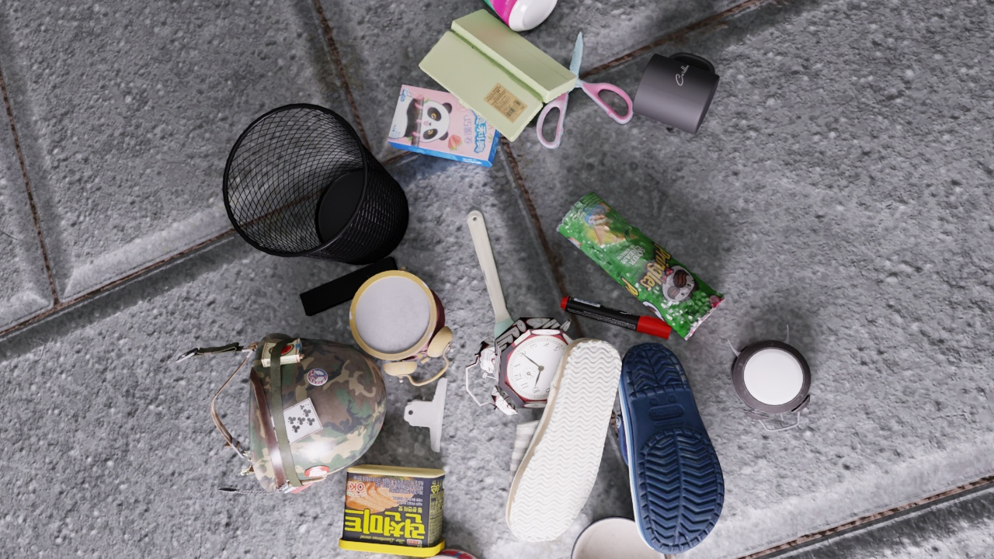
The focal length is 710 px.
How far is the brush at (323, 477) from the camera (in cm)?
99.0
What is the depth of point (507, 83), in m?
0.952
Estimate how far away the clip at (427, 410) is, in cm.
97.6
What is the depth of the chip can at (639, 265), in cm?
91.1
